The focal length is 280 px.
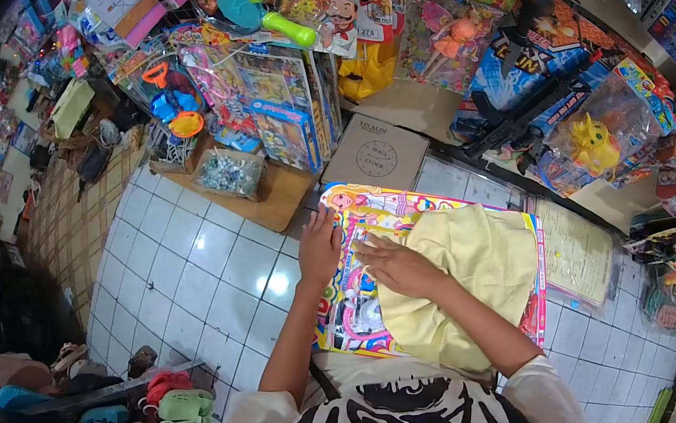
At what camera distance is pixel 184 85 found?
73.5 cm

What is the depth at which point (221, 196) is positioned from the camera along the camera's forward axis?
0.954 meters

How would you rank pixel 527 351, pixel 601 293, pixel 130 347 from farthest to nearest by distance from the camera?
pixel 130 347
pixel 601 293
pixel 527 351

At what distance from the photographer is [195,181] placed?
92.0 cm

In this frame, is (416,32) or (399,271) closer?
(399,271)

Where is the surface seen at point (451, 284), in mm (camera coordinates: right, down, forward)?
(161, 102, 365)

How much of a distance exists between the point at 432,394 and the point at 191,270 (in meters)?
1.094

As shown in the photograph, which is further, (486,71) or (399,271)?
(486,71)

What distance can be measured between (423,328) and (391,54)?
2.275ft

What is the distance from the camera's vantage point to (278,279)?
1.011m

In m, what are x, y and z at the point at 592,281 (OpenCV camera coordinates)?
(1.092, 0.266, 0.796)

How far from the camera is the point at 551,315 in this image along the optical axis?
85.0 centimetres

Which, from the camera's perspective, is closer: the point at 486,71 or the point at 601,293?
the point at 486,71

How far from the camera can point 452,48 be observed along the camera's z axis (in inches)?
20.03

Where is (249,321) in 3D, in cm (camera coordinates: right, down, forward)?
(-34.9, 40.9, 97.5)

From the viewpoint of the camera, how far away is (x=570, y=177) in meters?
0.655

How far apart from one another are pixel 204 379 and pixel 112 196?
46.34 inches

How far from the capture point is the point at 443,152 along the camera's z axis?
3.559ft

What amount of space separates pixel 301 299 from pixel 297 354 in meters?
0.084

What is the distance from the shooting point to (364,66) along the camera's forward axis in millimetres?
717

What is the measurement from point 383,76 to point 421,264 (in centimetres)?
60.5

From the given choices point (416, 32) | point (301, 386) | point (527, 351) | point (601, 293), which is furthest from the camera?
point (601, 293)

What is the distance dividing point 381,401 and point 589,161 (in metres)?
0.671
